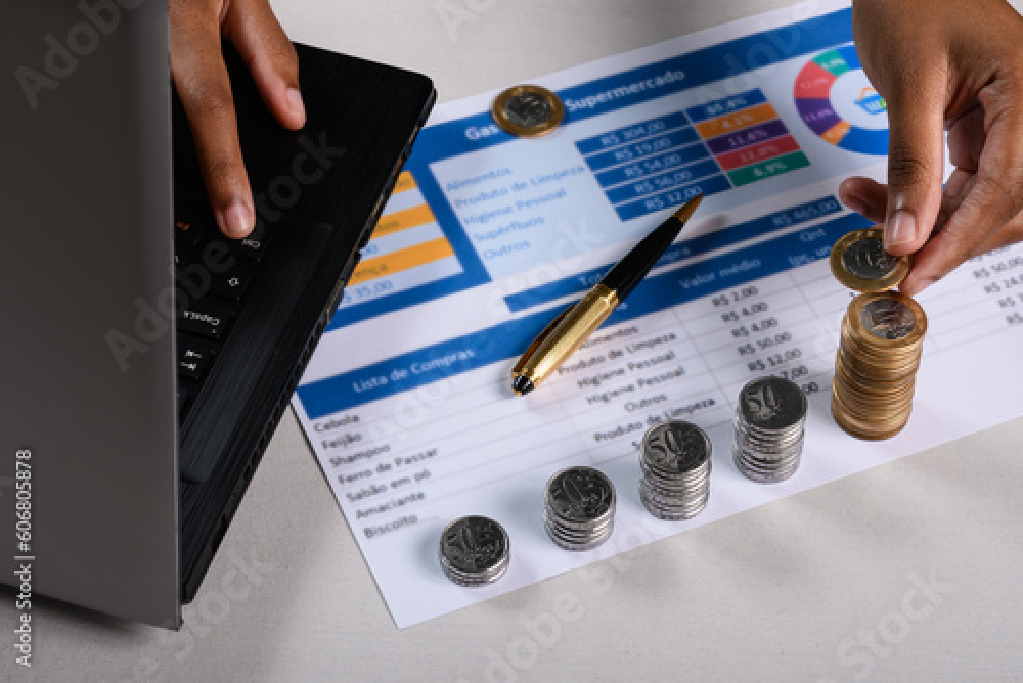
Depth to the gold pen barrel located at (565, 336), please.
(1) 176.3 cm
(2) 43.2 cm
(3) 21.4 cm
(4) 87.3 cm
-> 4
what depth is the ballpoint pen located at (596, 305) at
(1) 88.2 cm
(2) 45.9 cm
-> 1
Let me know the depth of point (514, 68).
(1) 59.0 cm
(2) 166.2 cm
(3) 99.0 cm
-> 3
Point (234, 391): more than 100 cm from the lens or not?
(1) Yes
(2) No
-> 2
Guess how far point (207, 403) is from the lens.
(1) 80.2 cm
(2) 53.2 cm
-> 1
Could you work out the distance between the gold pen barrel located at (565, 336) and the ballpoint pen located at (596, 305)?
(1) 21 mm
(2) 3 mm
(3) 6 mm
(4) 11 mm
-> 1
